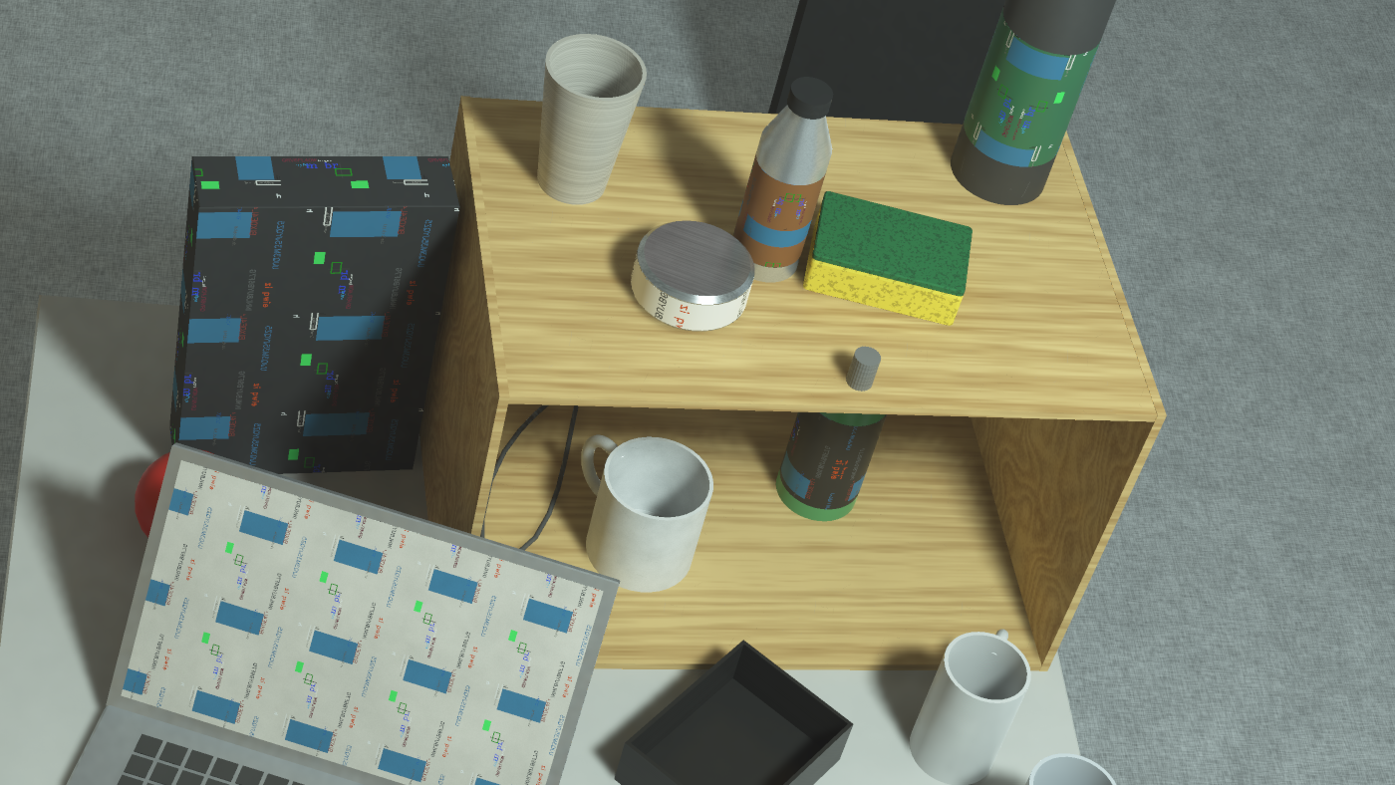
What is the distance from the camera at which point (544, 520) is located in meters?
2.15

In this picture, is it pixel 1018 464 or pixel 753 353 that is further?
pixel 1018 464

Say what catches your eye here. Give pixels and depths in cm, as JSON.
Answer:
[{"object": "can", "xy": [692, 276], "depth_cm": 190.2}, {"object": "bottle", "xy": [786, 181], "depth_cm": 189.6}]

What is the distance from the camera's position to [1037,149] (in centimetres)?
204.1

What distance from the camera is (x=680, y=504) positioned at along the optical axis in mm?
2162

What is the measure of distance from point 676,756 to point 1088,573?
34.7 cm

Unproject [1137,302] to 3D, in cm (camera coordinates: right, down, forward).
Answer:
(57.3, -11.8, 352.3)

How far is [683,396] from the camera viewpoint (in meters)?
1.87

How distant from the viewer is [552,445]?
7.276ft

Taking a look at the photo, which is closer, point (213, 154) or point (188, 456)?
point (188, 456)

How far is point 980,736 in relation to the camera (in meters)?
2.02

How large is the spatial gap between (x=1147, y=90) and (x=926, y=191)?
6.082 ft

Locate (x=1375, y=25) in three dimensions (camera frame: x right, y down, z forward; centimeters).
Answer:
(102.0, -55.2, 406.8)

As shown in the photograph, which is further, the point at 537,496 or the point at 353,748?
the point at 537,496

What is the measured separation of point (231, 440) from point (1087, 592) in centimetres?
134.0

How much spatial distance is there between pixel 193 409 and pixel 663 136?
1.364ft

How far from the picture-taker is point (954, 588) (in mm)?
2196

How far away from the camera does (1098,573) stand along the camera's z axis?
317.5 cm
